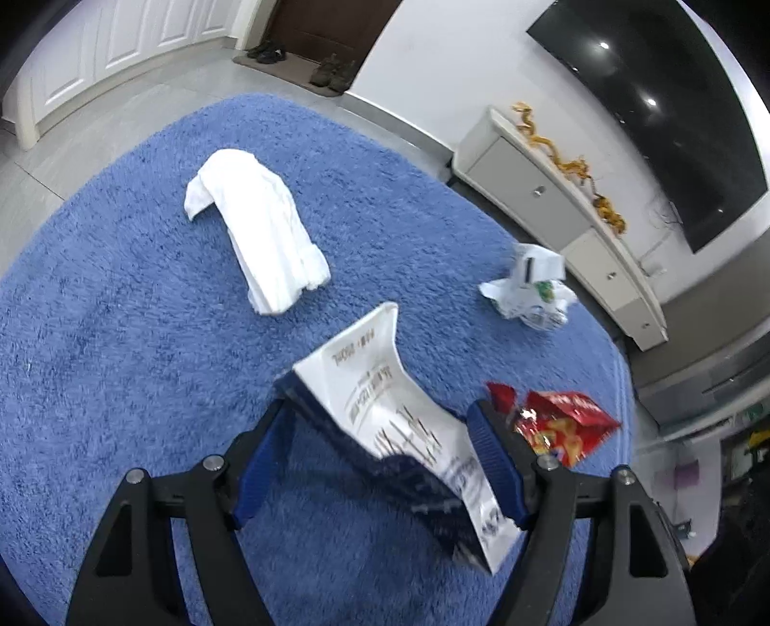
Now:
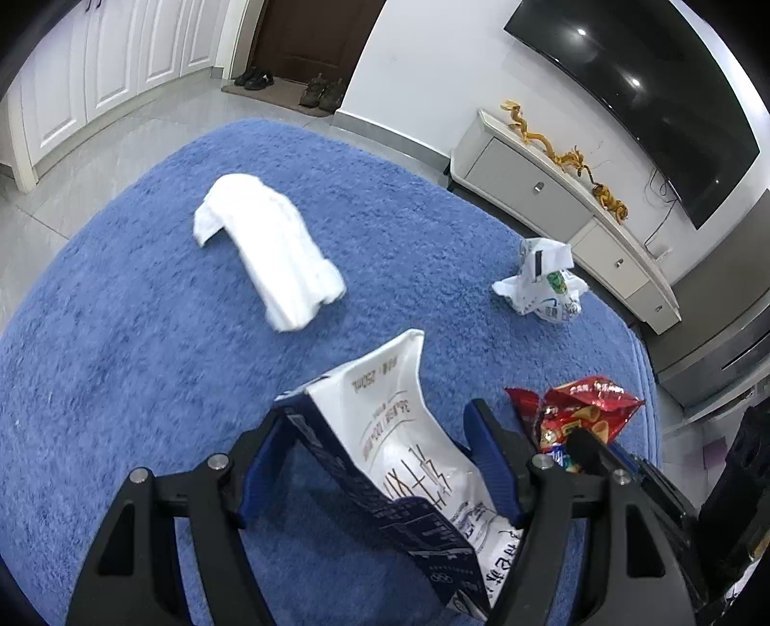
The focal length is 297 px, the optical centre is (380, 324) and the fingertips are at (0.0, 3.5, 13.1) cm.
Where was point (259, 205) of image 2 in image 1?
[251, 182]
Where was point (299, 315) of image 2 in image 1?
[280, 299]
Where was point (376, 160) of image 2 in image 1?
[376, 147]
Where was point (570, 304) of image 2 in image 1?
[556, 314]
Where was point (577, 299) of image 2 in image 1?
[564, 310]
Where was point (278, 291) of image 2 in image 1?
[261, 273]
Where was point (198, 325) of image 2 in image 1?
[180, 300]
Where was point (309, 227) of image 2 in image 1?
[300, 209]
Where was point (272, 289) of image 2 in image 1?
[255, 270]
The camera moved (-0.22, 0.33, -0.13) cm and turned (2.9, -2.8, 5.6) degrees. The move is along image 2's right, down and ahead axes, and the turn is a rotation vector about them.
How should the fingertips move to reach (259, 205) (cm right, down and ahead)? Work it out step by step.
Same point in image 1: (251, 182)
Lens distortion: too large to triangulate
Depth ≈ 14.0 cm
Right of the camera ≈ -6.5 cm
Down from the camera ≈ -6.4 cm
From the fingertips = (right, down, depth) - fingertips = (-6.5, -6.4, 14.0) - (0.0, 3.5, 13.1) = (-6.5, -9.9, 0.9) cm
If I closed now, would that point be between the fingertips? no
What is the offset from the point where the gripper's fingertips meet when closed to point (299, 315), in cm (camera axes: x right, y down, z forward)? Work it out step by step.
Same point in image 1: (280, 299)
Lens distortion: small
With the camera's turn undone = (280, 299) rotated by (-2.9, 2.8, -5.6) degrees = (295, 323)
Parallax in y = 323 - 315 = 8 px, too small to triangulate
Depth ≈ 12.3 cm
Right of the camera = (x - centre x) × depth / focal length = (299 - 380) × 12.3 / 297 = -3.4 cm
Down from the camera = (y - centre y) × depth / focal length = (315 - 324) × 12.3 / 297 = -0.4 cm
From the fingertips = (right, down, depth) - fingertips = (-3.4, -0.4, 12.3) - (0.0, 3.5, 13.1) = (-3.4, -3.9, -0.8) cm
If I closed now, would that point be between the fingertips? no
